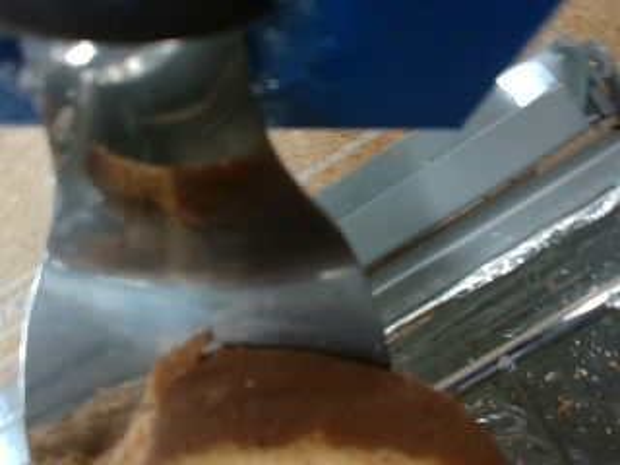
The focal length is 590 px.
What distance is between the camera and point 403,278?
13.8 cm

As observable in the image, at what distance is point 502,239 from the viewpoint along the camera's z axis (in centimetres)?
13.5

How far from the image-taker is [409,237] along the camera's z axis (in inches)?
5.78

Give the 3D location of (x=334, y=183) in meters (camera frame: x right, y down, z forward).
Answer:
(0.004, -0.012, 0.151)

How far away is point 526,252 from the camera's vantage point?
0.432ft

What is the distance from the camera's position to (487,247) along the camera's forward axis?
0.444 ft

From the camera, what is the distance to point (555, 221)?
134 mm

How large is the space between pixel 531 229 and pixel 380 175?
0.038 meters

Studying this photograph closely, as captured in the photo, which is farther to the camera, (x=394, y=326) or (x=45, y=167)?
(x=45, y=167)

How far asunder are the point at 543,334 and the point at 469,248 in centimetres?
4.9

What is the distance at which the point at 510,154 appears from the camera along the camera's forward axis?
0.146 m

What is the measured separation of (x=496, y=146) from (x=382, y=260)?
40 millimetres

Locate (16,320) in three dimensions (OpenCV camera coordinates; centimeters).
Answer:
(-11.1, 3.3, 21.9)

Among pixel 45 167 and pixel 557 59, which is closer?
pixel 557 59

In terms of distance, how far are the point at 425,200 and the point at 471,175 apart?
0.013 m

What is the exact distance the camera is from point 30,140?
208 millimetres

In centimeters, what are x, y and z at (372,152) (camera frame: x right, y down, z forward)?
(1.9, -2.8, 21.3)

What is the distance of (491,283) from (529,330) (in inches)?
1.65

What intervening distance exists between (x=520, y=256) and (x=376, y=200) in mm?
37

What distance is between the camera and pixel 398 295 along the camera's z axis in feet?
0.451

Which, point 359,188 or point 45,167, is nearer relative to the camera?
point 359,188
